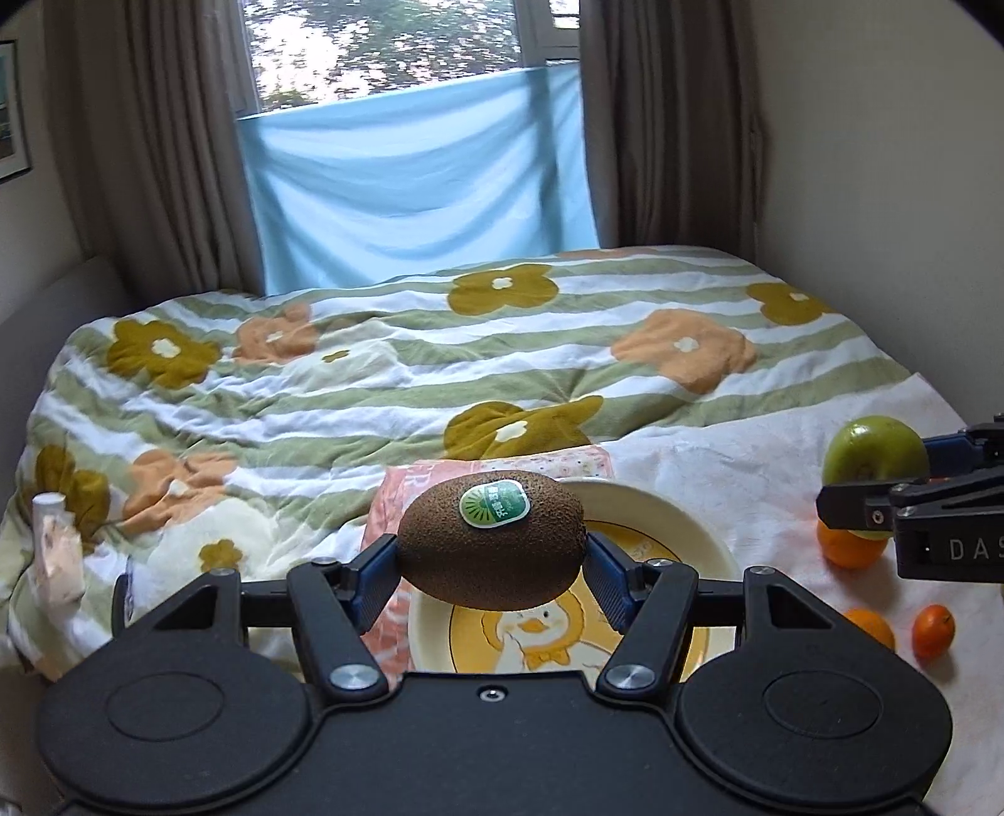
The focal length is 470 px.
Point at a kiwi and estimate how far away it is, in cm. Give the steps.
Position in the image: (493, 540)
Opposite edges: (397, 541), (586, 541)
Size in pixels = 586 - 397 = 189 px
True size: about 5.6 cm
Depth = focal length * true size / size in pixels = 470 * 5.6 / 189 = 13.9 cm
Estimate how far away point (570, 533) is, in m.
0.131
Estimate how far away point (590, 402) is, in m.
0.716
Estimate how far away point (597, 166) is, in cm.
123.2
